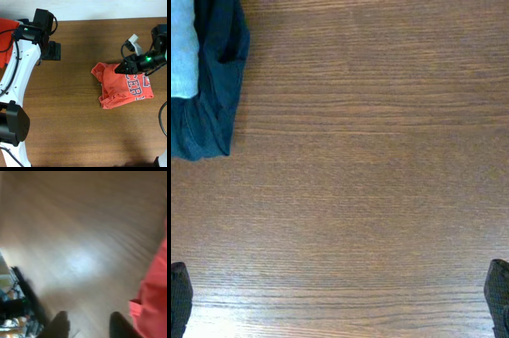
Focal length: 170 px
- what is distance of the surface at <145, 284> to the camera
I need it in cm.
- 22.6 centimetres
- what is distance of the surface at <97, 259> to the camera
I need it in cm.
- 34.5 centimetres
- what is distance of the surface at <130, 253> to the camera
I need it in cm.
- 28.4 centimetres
- what is distance of the surface at <49, 301> to the camera
I need it in cm.
- 49.2 centimetres
- what is distance of the surface at <53, 229> to the camera
I need it in cm.
- 47.5 centimetres
